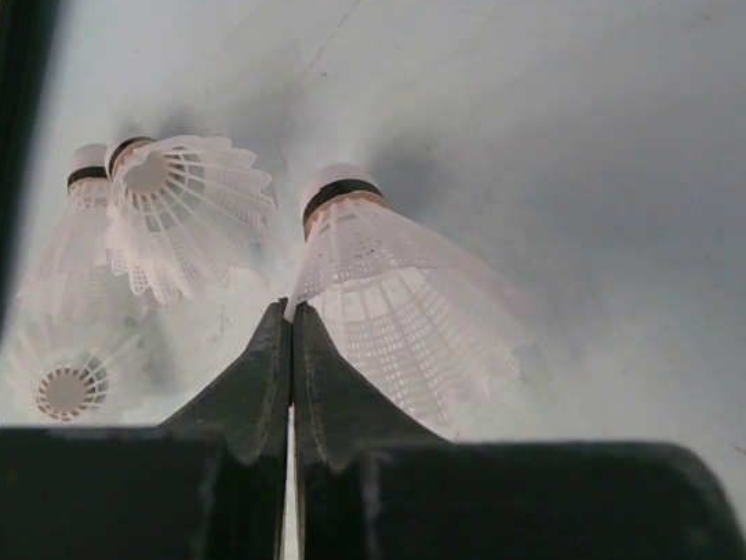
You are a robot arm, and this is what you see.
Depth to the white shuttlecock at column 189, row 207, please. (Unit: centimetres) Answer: 22.6 centimetres
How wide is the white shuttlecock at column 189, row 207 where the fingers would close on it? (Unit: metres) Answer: 0.057 metres
